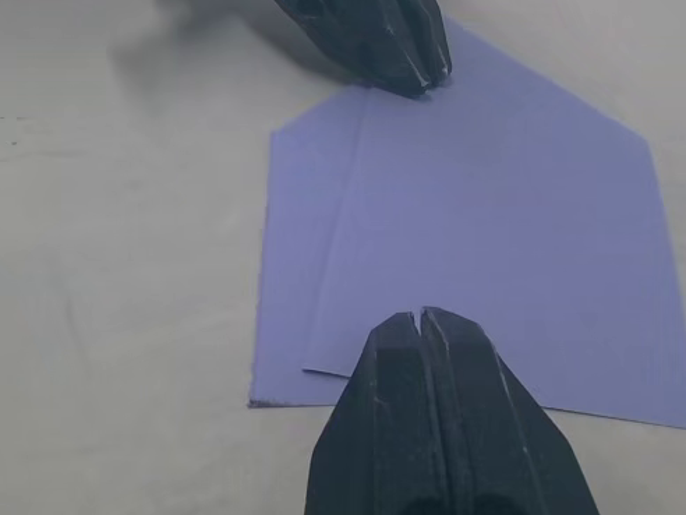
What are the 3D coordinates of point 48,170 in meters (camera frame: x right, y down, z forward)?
(-0.065, -0.019, 0.125)

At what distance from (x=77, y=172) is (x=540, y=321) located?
10.6 cm

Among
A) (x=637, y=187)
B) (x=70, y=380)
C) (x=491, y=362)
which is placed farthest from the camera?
(x=637, y=187)

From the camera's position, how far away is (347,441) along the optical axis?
0.066 meters

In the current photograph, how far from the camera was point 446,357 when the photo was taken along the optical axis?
0.073 metres

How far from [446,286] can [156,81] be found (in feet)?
0.301

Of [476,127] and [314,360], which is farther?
[476,127]

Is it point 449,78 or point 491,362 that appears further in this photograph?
point 449,78

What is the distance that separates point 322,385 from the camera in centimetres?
9.8

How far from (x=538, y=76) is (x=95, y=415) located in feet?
0.477

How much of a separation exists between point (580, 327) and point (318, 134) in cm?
7.5

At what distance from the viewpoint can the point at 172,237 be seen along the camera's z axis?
116 millimetres

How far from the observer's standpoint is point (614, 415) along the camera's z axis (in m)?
0.101

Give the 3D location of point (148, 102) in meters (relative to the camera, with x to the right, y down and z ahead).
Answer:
(-0.048, -0.038, 0.139)

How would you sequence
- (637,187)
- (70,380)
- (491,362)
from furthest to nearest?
(637,187) → (70,380) → (491,362)

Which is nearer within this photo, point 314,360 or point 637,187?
point 314,360

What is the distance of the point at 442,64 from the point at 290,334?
8.4 centimetres

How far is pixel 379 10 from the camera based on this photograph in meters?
0.129

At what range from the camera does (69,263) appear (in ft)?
0.365

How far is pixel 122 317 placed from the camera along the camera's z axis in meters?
0.106

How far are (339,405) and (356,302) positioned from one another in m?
0.035

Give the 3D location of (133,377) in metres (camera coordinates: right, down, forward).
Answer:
(-0.038, 0.022, 0.100)

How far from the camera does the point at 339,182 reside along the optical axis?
12.6cm
